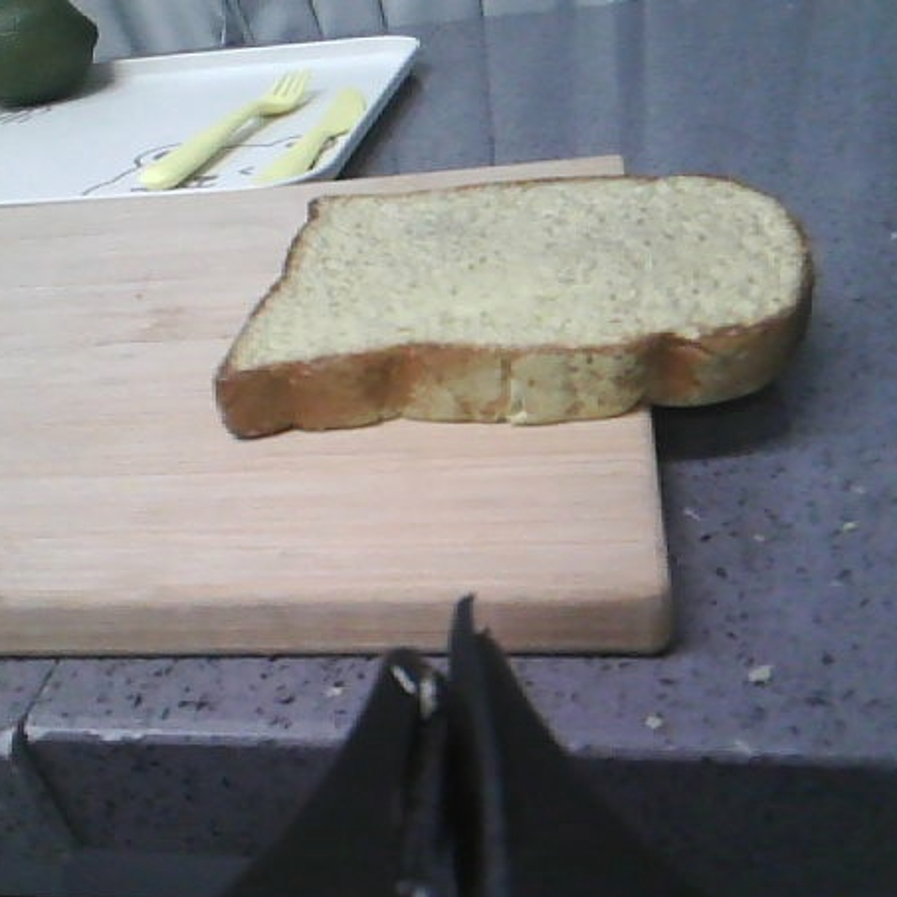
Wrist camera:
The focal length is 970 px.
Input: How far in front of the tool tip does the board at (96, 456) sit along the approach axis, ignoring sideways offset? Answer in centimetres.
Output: 12.7cm
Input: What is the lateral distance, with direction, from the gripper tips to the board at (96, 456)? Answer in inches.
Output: left by 3.4in
